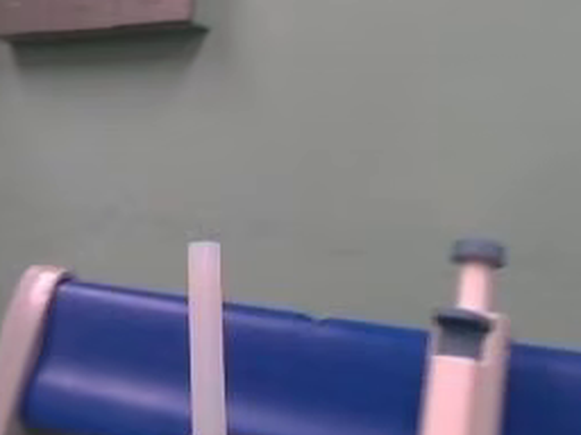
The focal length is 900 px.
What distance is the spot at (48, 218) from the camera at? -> 0.936m
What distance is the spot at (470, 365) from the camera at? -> 0.312m
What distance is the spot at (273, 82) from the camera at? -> 0.828m
